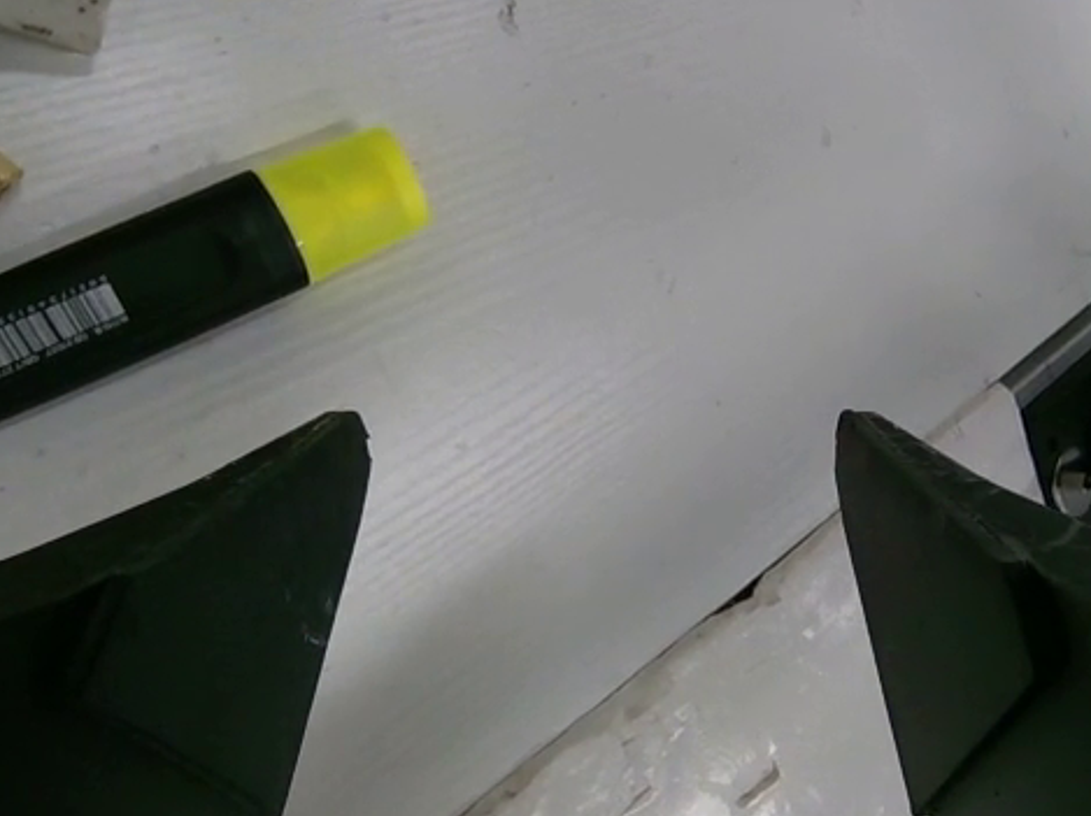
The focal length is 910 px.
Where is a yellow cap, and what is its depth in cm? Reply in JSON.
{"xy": [352, 201], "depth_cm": 19.9}
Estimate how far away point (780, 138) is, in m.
0.293
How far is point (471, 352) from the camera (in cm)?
23.0
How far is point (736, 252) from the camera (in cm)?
28.1
